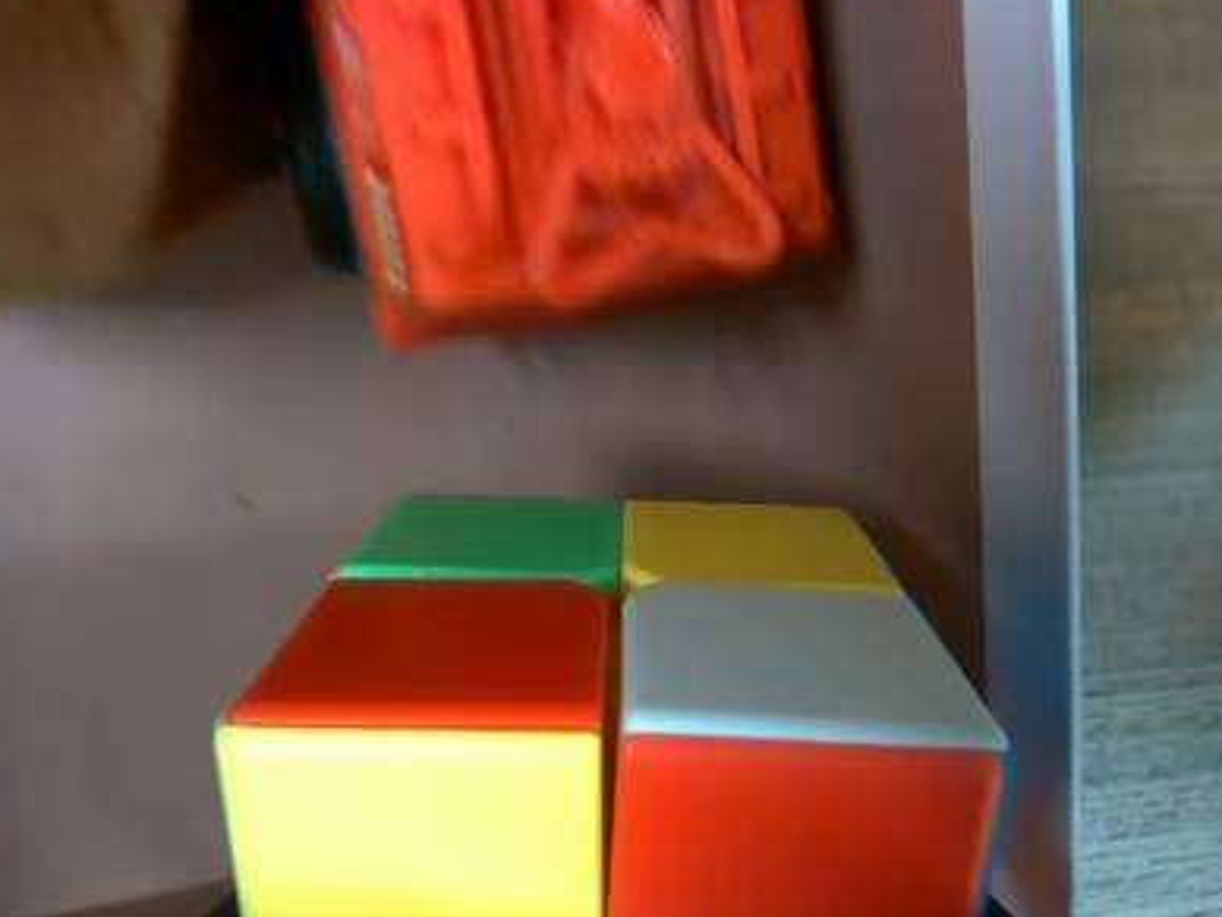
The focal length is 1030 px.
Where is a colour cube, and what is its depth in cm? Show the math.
Position in the image: (618, 761)
Edges: (225, 795), (1006, 795)
Apparent size = 1006 - 225 = 781 px
Physical size ≈ 5.2 cm
Distance from the camera = focal length × physical size / apparent size = 1030 × 5.2 / 781 = 6.9 cm
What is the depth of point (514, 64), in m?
0.099
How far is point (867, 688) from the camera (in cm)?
7.4
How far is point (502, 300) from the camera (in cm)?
10.5
